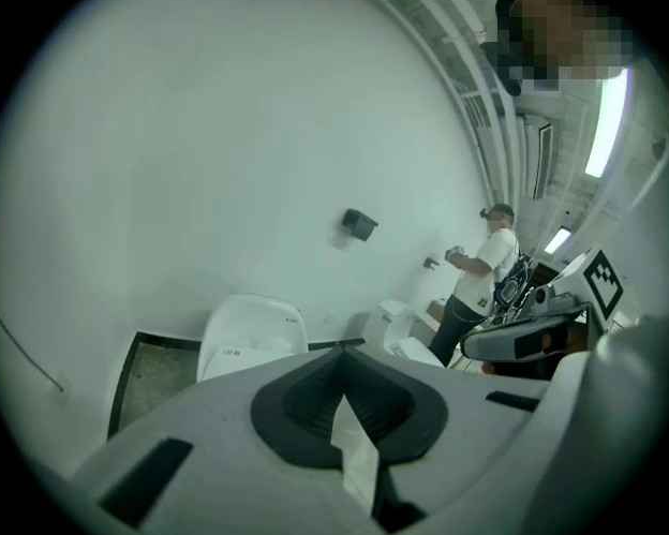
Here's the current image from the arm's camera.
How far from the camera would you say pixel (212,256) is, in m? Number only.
0.663

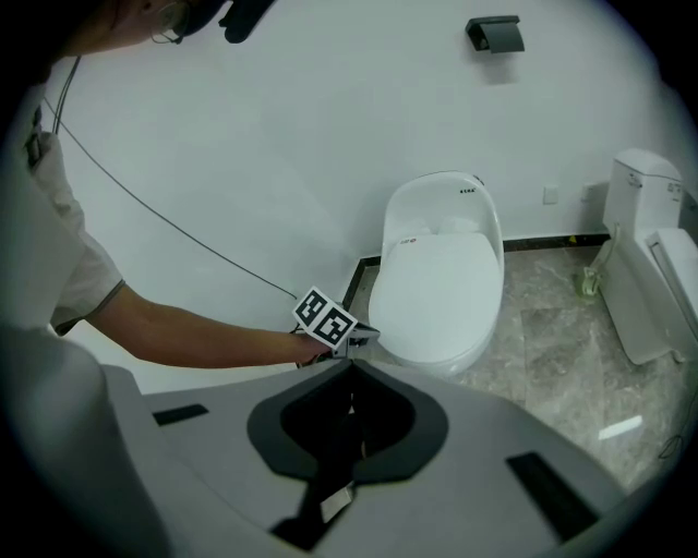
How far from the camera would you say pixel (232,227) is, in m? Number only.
0.591

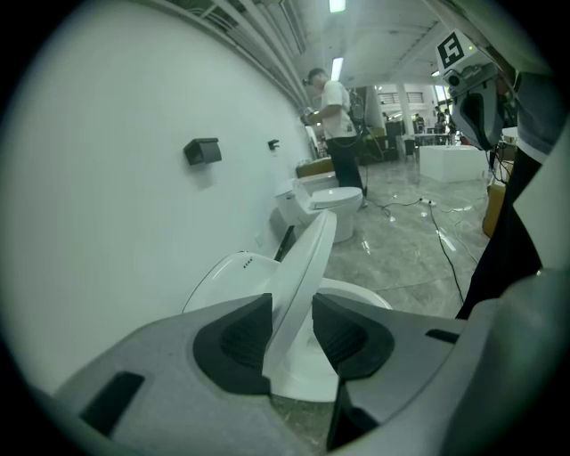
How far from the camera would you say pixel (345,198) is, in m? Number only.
0.996

